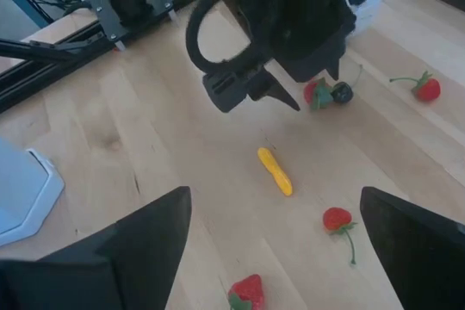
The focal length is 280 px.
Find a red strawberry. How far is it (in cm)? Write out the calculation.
Pixel: (425, 90)
Edge pixels: (412, 91), (425, 71)
Size in the image = √((425 - 412)² + (91 - 71)²) = 24 px
Physical size ≈ 2.6 cm
Depth = focal length · physical size / size in the image = 280 · 2.6 / 24 = 30.3 cm
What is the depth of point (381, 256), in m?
0.094
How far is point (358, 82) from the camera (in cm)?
35.1
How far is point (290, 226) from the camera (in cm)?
28.5
